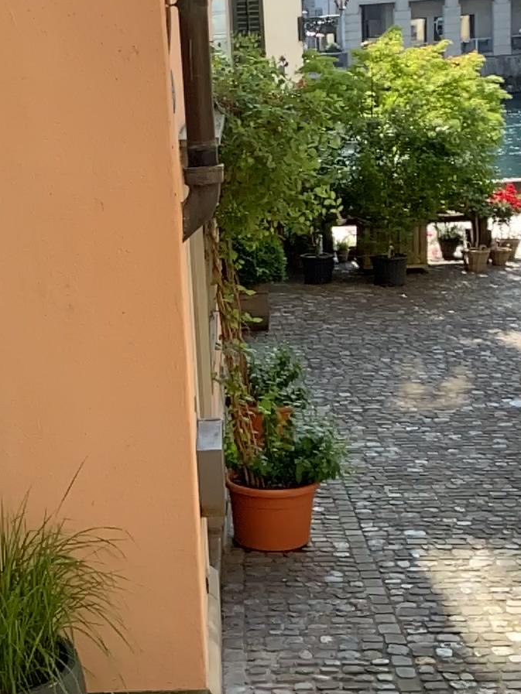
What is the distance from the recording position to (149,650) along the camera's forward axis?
4634 millimetres

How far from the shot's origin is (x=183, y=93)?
427cm

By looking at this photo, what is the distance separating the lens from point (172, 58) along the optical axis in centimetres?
409

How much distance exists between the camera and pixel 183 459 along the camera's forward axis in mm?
4439

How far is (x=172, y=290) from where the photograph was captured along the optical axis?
13.9 ft

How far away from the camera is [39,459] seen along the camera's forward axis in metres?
4.43

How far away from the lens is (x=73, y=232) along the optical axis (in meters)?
4.22

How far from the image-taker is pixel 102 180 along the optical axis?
4168 millimetres
